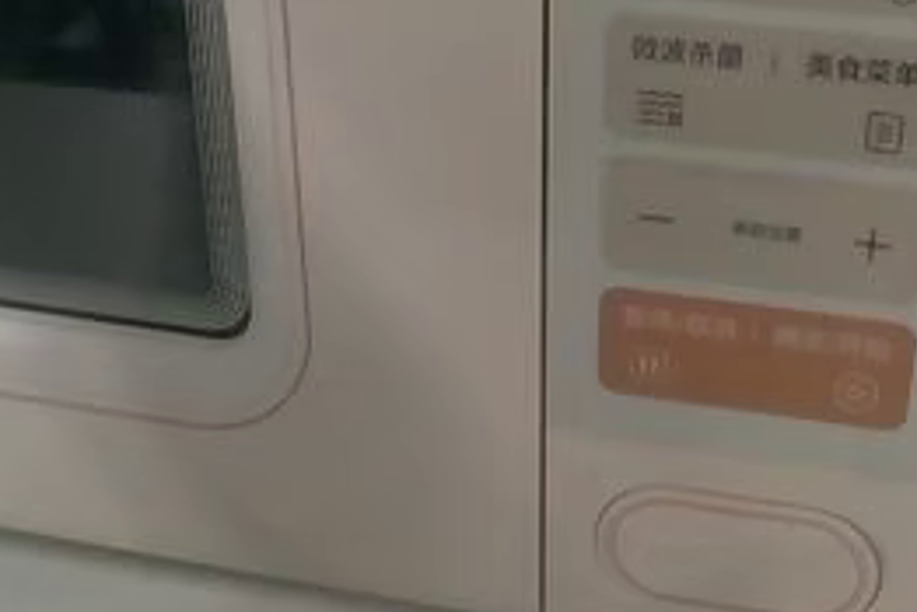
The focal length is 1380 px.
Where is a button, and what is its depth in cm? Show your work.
Location: (743, 554)
Edges: (596, 533), (880, 576)
Apparent size = sqrt((880 - 596)^2 + (576 - 533)^2) = 287 px
Real size: about 5.8 cm
Distance = focal length * real size / apparent size = 1380 * 5.8 / 287 = 27.9 cm
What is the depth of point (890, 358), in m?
0.255
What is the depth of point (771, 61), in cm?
23.6
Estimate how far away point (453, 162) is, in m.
0.257
